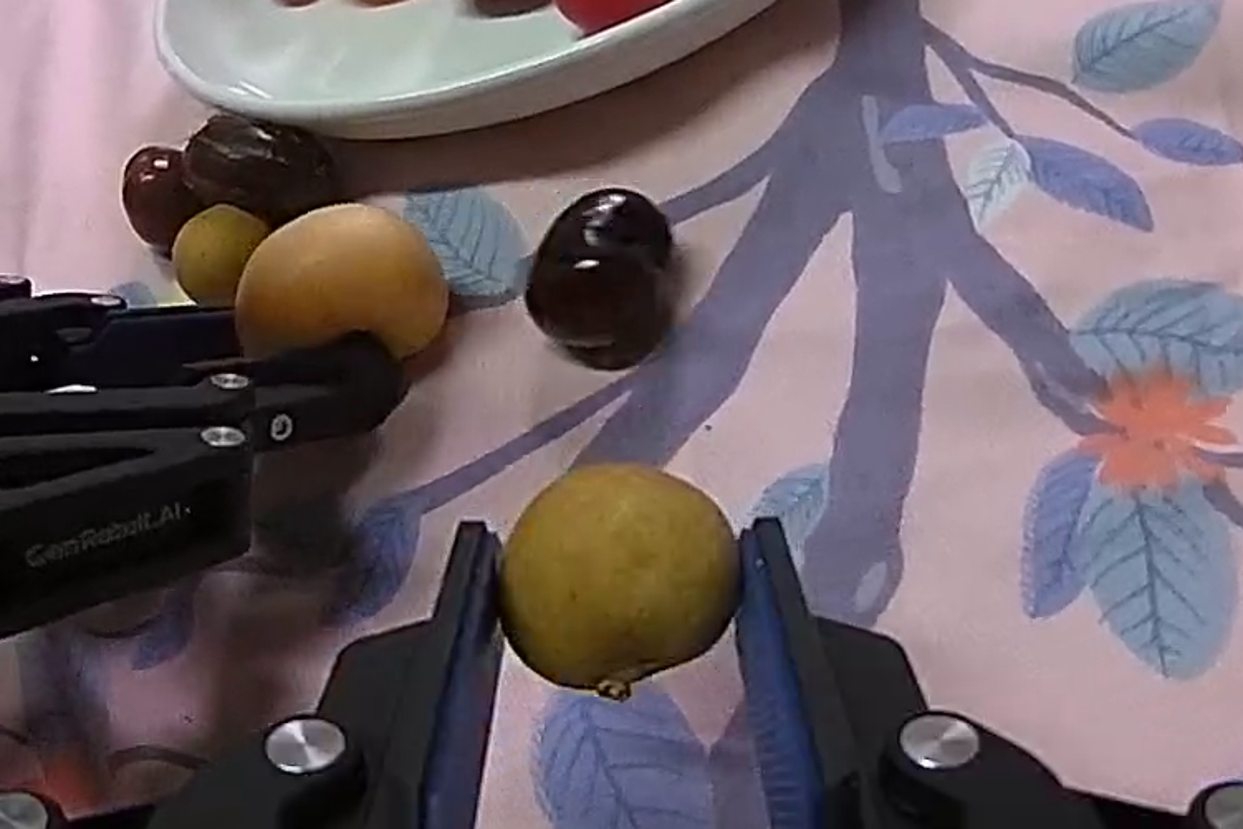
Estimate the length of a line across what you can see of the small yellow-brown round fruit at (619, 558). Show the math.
Actual size ≈ 2.8 cm
Edges: (619, 465), (619, 697)
Apparent size = 697 − 465 = 232 px
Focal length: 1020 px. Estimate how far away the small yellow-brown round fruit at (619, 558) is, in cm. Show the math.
Depth = focal length × actual size ÷ apparent size = 1020 × 2.8 ÷ 232 = 12.3 cm
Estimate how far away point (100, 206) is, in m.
0.304
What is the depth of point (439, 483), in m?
0.201
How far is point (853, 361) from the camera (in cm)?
19.3
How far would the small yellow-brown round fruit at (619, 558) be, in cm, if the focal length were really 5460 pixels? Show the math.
Depth = focal length × actual size ÷ apparent size = 5460 × 2.8 ÷ 232 = 65.9 cm
